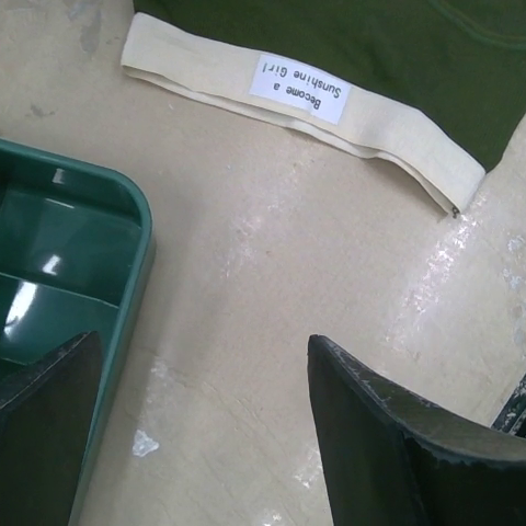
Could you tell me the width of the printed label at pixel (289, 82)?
3.0 centimeters
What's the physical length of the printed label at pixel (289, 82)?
6.5 centimeters
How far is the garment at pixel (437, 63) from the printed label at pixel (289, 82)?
10.3 centimeters
